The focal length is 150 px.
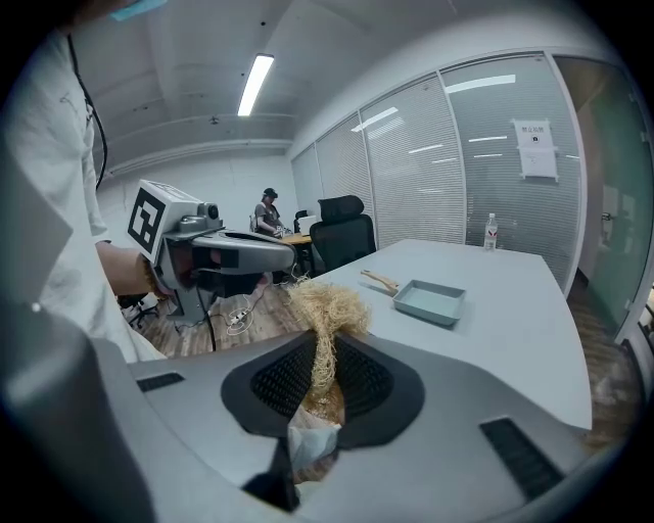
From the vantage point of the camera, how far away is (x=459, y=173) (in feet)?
3.074

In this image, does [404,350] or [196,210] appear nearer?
[404,350]

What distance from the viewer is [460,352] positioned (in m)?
0.209

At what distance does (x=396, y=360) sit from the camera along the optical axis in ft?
0.207

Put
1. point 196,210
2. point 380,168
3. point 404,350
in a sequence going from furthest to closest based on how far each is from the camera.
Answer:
point 380,168 → point 196,210 → point 404,350

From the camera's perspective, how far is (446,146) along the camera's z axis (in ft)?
3.050

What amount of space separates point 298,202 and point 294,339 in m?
3.181

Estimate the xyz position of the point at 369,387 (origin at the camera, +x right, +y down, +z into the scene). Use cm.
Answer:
(2.1, 6.7, 6.5)

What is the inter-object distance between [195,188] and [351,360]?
3391 mm

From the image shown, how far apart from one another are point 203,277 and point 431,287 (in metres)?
0.516

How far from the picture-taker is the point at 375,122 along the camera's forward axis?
1301 millimetres

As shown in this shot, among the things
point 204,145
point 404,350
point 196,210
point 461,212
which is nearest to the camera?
point 404,350

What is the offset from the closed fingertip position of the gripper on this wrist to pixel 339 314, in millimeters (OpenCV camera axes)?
(15, -13, 2)

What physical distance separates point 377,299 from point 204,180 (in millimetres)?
3304

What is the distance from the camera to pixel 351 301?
0.113 meters

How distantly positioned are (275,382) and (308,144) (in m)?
2.901

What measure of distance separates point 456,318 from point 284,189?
3.251 metres

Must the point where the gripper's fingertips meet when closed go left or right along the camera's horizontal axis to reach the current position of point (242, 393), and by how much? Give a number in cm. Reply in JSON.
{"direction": "left", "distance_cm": 2.4}

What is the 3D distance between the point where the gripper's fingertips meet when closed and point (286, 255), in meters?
0.077

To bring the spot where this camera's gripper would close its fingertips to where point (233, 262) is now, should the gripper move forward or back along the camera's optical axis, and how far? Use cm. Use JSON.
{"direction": "forward", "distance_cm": 2.5}

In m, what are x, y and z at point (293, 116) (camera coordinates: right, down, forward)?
(-0.659, -2.642, 2.230)

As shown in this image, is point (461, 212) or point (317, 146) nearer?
point (461, 212)

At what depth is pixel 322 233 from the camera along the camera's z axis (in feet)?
2.587

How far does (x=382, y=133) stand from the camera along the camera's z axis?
130.1cm

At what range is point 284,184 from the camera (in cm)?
288.1

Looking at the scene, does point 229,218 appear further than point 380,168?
Yes

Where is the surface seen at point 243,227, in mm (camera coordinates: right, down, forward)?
(-1598, -599, 2646)
